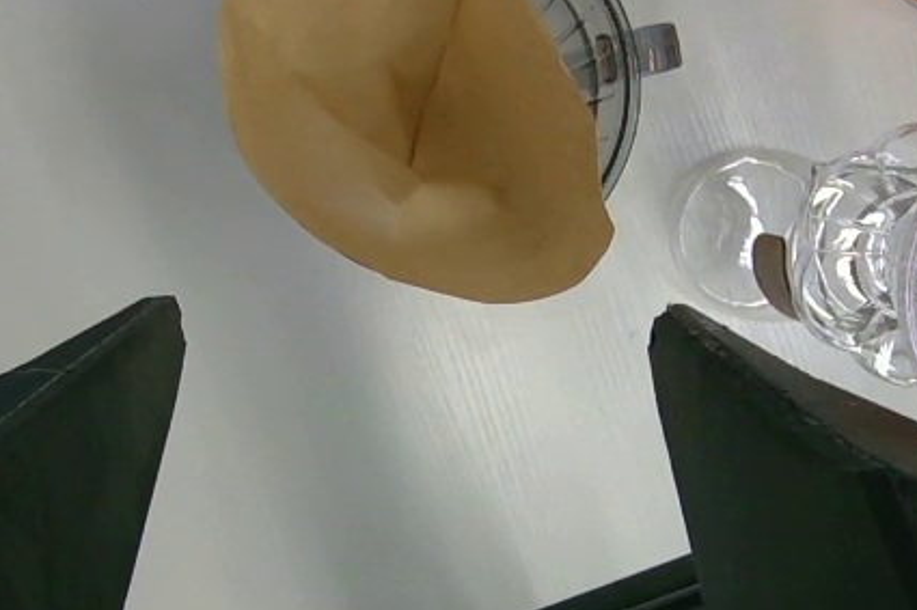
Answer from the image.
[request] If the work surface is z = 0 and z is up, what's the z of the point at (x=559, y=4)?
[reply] 19.8 cm
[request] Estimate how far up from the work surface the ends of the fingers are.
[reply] 29.1 cm
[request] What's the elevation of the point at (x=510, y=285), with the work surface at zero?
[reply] 22.3 cm
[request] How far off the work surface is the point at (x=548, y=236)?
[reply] 22.0 cm
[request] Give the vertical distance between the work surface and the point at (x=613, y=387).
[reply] 0.0 cm
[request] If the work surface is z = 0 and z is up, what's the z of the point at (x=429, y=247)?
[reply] 22.0 cm
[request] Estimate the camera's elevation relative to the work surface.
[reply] 43.8 cm
